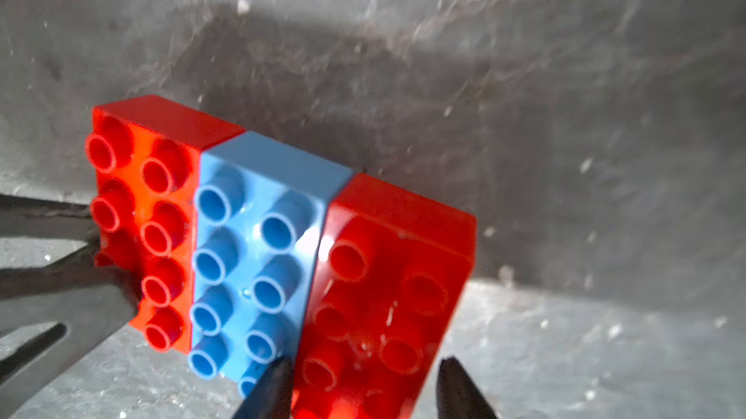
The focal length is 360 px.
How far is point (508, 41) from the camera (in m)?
0.09
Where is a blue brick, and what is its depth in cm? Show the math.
Pixel: (257, 248)
Endpoints: (196, 248), (311, 284)
Size in the image = √((311 - 196)² + (284 - 248)²) = 121 px
Actual size ≈ 2.8 cm
Depth = focal length × actual size / size in the image = 360 × 2.8 / 121 = 8.3 cm
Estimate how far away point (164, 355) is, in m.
0.18
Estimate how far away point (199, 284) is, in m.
0.10
